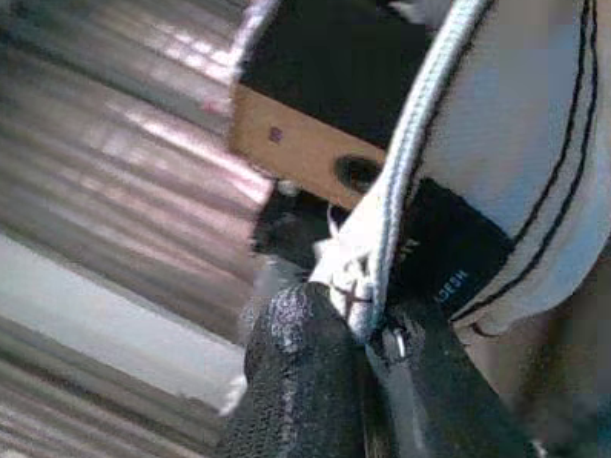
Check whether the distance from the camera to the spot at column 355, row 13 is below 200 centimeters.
Yes

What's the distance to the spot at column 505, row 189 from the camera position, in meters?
Roughly 0.104 meters

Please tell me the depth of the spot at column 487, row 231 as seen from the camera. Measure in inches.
Roughly 3.9 inches

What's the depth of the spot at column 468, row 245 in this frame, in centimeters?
Roughly 10.0 centimeters

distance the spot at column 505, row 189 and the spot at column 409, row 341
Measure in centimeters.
Roughly 4.0 centimeters

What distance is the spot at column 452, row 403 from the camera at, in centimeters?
Roughly 6.5 centimeters

